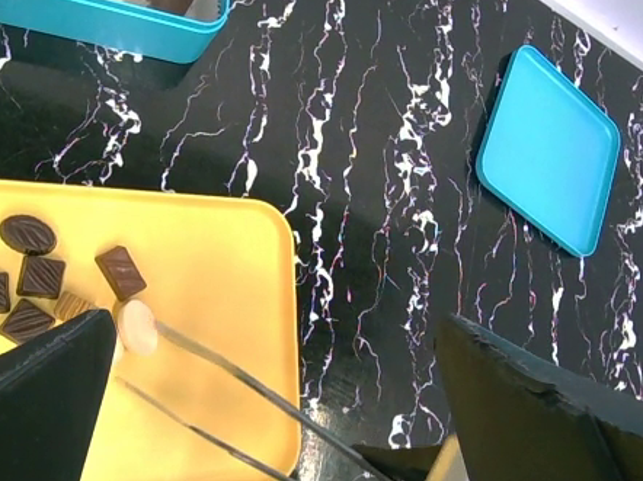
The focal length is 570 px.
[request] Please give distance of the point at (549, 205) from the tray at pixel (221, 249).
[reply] 38.6 centimetres
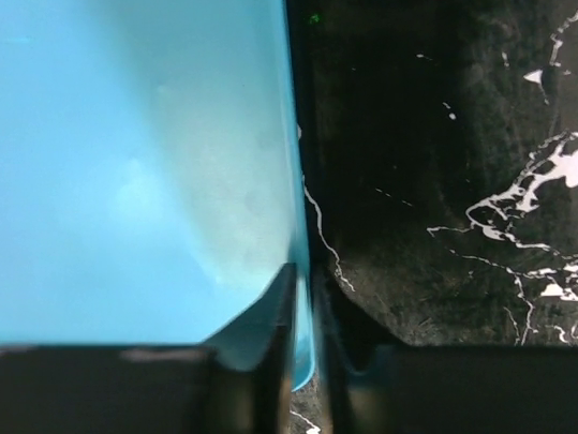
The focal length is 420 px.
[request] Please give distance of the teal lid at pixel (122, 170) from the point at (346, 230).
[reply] 7.8 centimetres
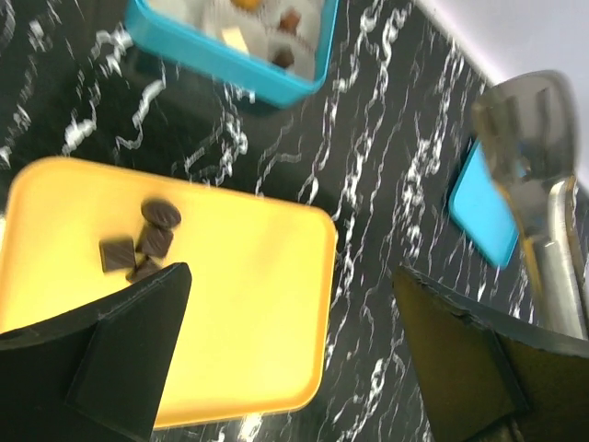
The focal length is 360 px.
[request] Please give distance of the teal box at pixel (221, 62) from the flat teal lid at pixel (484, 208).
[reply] 48.6 centimetres
